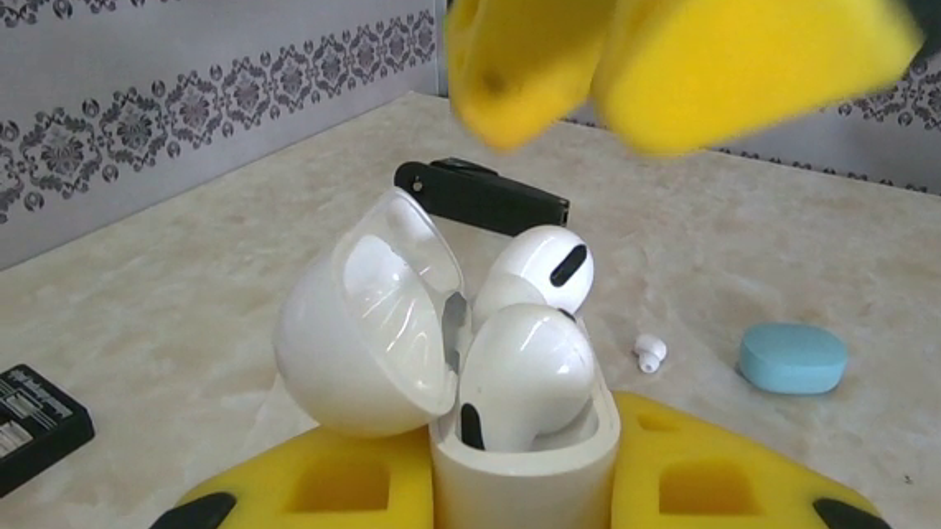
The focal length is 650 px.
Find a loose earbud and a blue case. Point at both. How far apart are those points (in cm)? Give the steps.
Loose earbud: at (651, 355), depth ≈ 38.8 cm
Blue case: at (793, 355), depth ≈ 37.0 cm
Gap across the image ≈ 7.8 cm
Depth gap = 38.8 − 37.0 = 1.8 cm
Distance = √(gap across the image² + depth gap²) = √(7.8² + 1.8²) = 8.0 cm
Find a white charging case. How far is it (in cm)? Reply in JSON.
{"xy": [524, 496], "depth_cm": 6.2}
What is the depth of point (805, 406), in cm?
36.5
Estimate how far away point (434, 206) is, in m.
0.541
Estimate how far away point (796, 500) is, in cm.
6.1
